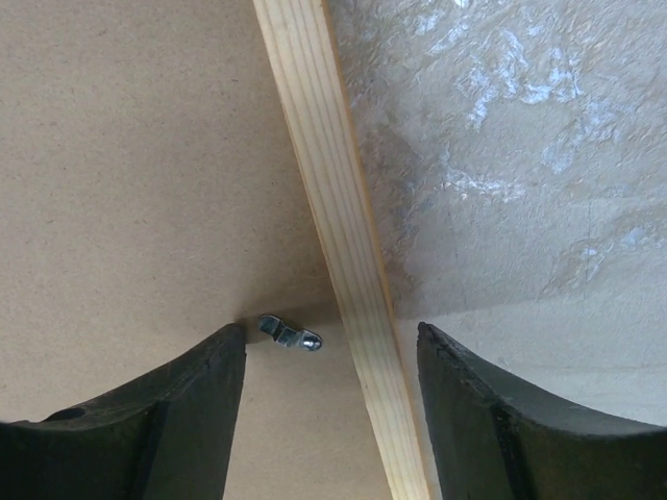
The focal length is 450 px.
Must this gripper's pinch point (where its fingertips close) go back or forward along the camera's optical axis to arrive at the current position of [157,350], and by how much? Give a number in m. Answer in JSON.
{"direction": "forward", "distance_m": 0.019}

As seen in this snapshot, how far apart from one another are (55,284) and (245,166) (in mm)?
81

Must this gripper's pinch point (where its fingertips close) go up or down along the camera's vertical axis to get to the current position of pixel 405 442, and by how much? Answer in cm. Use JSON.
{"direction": "down", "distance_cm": 4.3}

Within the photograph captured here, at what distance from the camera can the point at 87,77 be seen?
0.408 ft

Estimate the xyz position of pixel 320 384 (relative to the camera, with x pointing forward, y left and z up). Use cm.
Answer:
(17.7, 0.5, -5.3)

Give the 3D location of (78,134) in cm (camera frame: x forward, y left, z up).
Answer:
(13.2, 7.4, 3.4)

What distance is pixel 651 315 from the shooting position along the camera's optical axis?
0.155 metres

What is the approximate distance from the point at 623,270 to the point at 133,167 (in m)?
0.159

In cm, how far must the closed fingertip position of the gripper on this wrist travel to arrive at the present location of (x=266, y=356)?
3.5

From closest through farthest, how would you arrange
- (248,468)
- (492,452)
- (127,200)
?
(492,452), (127,200), (248,468)

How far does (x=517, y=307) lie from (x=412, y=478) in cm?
7.9

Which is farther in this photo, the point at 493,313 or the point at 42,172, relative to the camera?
the point at 493,313

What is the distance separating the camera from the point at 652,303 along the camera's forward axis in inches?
6.00

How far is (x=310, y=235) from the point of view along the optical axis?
0.475ft

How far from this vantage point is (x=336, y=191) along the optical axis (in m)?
0.127

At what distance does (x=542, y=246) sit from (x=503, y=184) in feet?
0.085

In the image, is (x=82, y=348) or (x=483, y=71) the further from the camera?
(x=82, y=348)

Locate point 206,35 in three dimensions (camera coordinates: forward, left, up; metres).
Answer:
(0.119, 0.033, 0.056)

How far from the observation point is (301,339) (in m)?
0.159

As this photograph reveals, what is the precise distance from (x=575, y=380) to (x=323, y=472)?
113mm

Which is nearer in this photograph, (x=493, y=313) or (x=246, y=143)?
(x=246, y=143)

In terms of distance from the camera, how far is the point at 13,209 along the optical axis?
0.143 metres

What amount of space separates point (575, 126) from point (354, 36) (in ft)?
0.218

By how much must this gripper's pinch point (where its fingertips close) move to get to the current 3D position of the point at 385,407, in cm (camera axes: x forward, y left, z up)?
(1.2, -1.9, -2.8)

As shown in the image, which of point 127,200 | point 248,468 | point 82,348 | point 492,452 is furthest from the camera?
point 248,468

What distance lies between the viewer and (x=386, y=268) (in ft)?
0.495

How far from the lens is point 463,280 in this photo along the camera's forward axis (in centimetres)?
15.2
